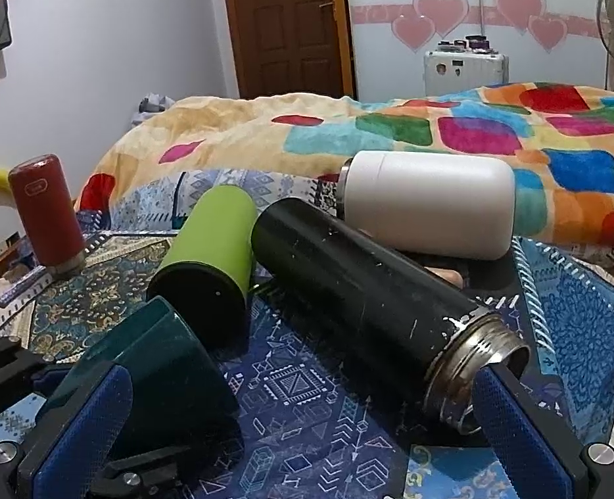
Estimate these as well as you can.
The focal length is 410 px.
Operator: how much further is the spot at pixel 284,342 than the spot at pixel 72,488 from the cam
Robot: Just about 0.190 m.
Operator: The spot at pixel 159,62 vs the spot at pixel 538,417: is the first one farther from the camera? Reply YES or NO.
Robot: YES
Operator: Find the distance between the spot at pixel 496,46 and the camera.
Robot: Depth: 1.720 m.
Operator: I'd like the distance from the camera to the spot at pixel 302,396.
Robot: Its depth is about 0.216 m.
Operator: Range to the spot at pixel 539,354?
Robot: 0.215 m from the camera.
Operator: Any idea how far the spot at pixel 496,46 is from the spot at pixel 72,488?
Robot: approx 2.223 m
